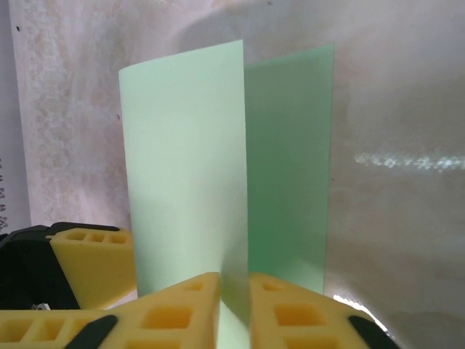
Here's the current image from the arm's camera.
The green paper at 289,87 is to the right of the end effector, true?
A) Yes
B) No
A
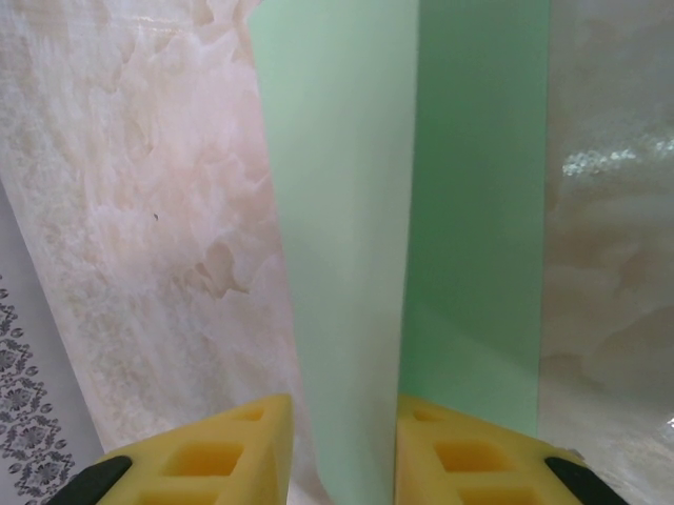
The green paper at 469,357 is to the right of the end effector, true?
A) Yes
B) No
A
